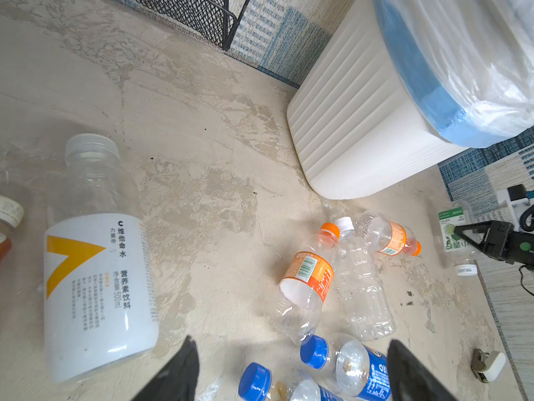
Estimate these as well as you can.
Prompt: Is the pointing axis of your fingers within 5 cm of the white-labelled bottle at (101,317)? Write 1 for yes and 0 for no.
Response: 0

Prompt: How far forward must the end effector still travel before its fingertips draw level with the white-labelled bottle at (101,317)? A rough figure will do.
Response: About 2 in

